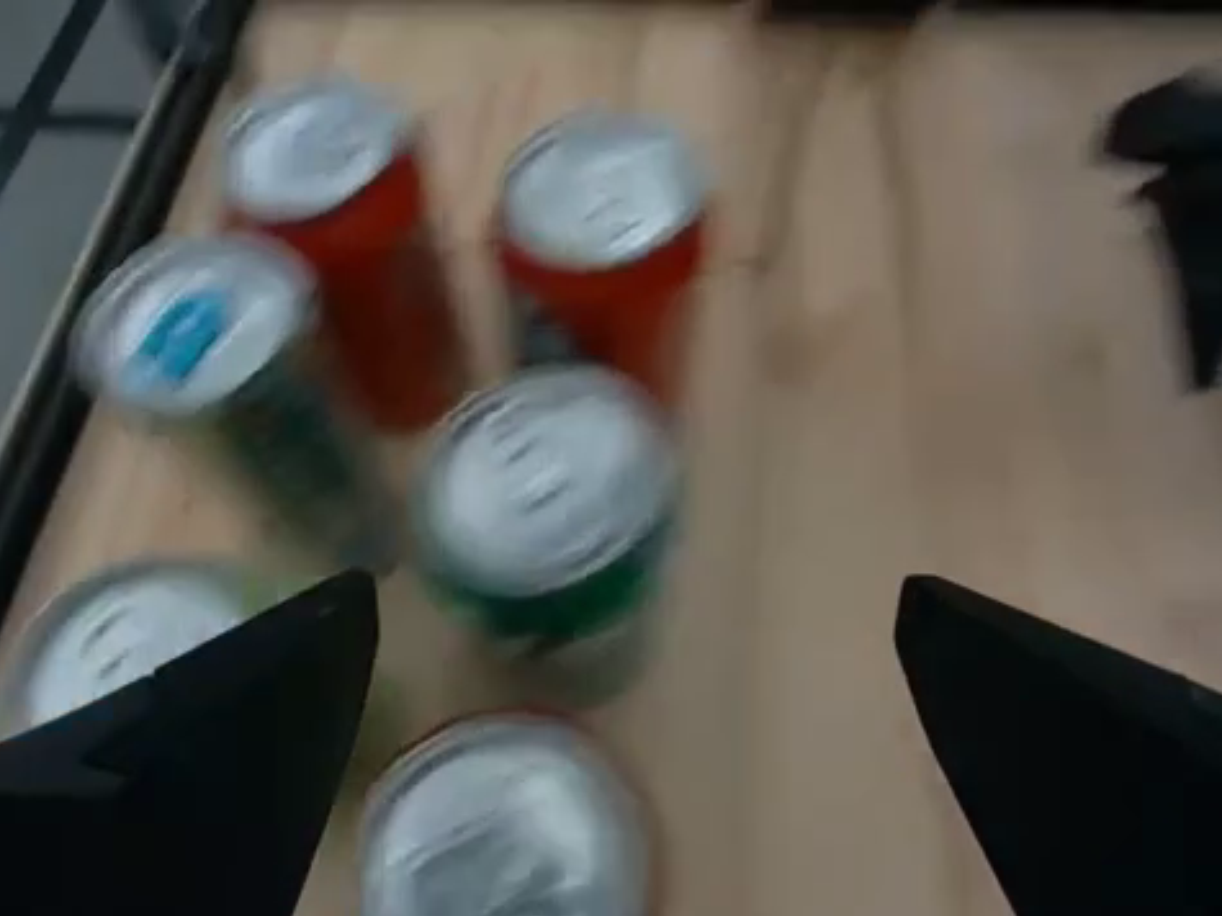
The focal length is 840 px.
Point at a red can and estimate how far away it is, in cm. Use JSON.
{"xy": [322, 171], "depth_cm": 22.5}
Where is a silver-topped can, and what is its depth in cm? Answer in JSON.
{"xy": [551, 474], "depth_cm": 17.9}
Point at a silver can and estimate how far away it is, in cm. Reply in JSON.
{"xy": [505, 840], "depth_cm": 15.0}
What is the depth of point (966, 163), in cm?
43.6
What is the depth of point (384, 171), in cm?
23.0
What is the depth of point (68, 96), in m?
1.57
